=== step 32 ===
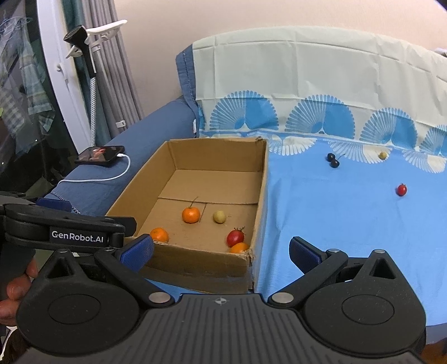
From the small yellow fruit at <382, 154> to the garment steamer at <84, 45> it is 122.6 cm.
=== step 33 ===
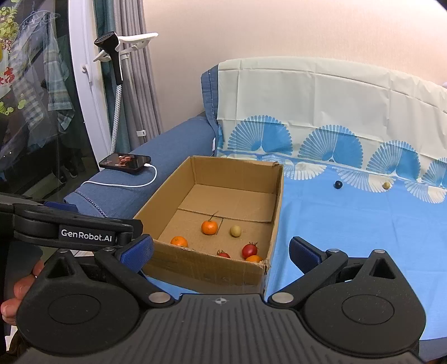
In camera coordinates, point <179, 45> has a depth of 92.8 cm.
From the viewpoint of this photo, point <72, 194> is 43.4 cm away.
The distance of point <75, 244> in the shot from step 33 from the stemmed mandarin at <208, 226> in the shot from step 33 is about 38.9 cm.
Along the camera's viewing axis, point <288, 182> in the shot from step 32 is 55.7 cm out.
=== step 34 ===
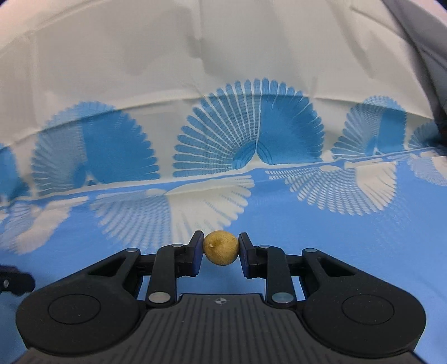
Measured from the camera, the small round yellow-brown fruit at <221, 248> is 12.6 cm away.
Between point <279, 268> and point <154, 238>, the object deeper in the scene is point <154, 238>.
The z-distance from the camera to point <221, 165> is 34.9 cm.
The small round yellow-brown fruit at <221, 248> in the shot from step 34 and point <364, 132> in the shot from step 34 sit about 40.6 cm from each other.
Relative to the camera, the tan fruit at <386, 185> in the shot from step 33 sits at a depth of 60.0 cm.
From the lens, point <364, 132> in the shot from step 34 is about 35.5 cm away.
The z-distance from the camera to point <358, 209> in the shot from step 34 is 25.8 cm.
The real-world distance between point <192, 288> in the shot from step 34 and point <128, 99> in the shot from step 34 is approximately 28.2 cm.
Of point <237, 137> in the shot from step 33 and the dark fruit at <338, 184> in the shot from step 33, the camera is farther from point <237, 137> in the shot from step 33.
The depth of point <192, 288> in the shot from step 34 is 19.8 cm.
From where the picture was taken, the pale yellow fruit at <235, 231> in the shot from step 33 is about 48.4 cm away.
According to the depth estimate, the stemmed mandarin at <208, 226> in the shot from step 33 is 49.2 cm from the camera.
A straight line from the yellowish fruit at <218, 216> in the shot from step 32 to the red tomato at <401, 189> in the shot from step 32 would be 51.5 cm long.
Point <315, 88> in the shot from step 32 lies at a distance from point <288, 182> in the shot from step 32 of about 37.8 cm.
